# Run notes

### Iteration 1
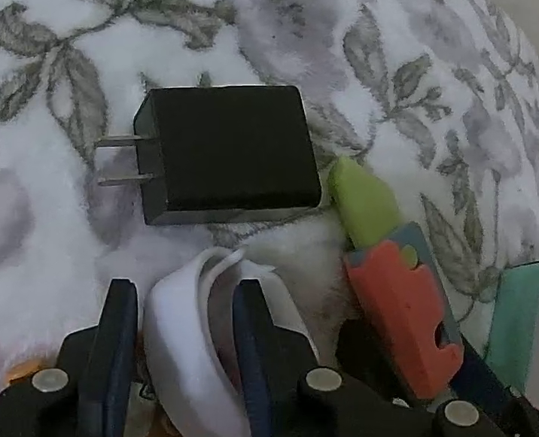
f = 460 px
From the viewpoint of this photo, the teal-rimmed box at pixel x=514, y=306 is 0.225 meters away.
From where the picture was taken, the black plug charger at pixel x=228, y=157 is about 0.135 meters away.
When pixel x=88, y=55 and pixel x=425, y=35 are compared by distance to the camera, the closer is pixel x=88, y=55.
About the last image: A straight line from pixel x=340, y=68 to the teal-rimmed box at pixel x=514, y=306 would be 0.156 meters long.

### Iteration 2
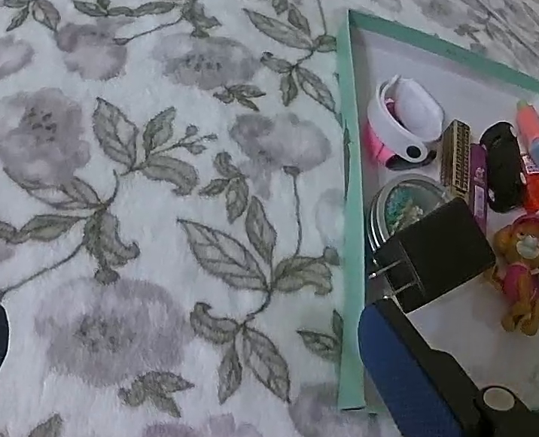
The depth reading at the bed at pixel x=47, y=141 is 0.255 meters.
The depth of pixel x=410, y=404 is 0.091 meters.
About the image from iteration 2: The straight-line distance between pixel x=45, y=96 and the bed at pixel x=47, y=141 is 0.037 meters.
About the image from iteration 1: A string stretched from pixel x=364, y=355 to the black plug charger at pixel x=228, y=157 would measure 0.089 meters.
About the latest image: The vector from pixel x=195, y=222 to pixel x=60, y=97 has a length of 0.123 meters.
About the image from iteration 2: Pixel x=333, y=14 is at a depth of 0.384 meters.
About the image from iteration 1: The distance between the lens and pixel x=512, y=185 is 0.273 meters.
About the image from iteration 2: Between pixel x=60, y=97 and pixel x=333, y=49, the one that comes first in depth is pixel x=60, y=97.
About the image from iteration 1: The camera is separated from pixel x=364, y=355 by 0.164 meters.
